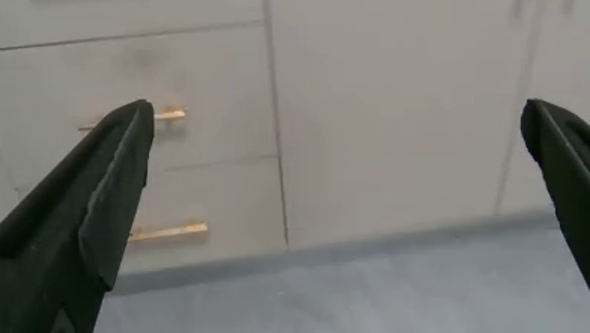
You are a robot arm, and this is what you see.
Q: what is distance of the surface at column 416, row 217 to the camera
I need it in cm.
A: 103.8
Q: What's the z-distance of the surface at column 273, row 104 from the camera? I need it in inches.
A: 30.6
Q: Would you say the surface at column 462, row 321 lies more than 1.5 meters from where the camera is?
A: No
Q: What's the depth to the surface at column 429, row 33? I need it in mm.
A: 755
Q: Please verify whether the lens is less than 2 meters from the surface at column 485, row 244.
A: Yes
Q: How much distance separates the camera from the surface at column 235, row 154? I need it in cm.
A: 81.8
